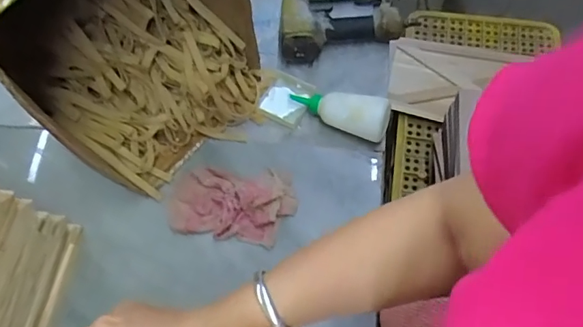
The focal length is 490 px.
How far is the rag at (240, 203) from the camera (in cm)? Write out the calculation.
Edge pixels: (171, 193), (294, 213)
True span ~ 17.6 cm
Apparent span = sqrt((294 - 171)**2 + (213 - 193)**2) = 125 px
Depth = focal length * true span / apparent span = 490 * 17.6 / 125 = 69.0 cm
